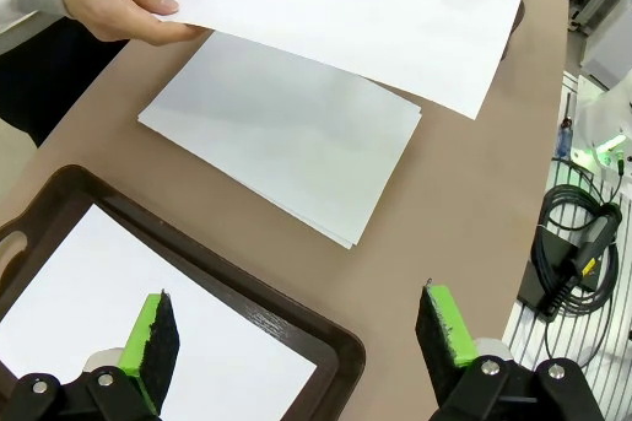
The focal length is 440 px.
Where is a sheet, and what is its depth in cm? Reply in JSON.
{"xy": [301, 129], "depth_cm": 53.6}
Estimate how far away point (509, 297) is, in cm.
47.3
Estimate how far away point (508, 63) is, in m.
0.63
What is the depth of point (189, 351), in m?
0.41
